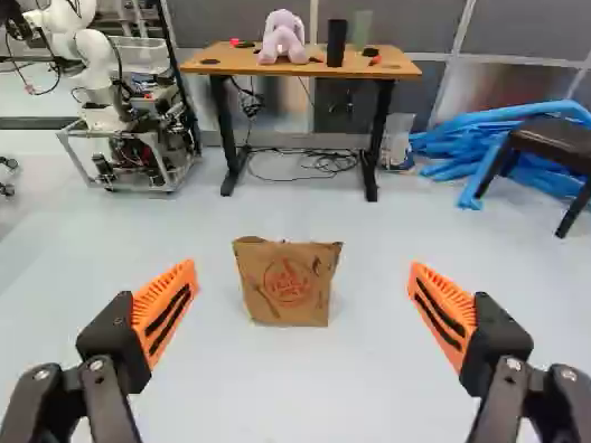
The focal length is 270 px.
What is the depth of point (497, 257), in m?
1.249
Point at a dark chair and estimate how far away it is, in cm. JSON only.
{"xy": [577, 145], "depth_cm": 118.0}
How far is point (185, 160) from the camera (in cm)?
171.0
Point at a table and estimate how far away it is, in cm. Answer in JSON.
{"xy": [236, 65], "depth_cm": 110.7}
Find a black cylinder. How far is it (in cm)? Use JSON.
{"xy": [337, 41], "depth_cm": 112.3}
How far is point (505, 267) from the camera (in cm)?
120.5
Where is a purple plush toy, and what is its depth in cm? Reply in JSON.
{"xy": [283, 35], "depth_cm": 112.0}
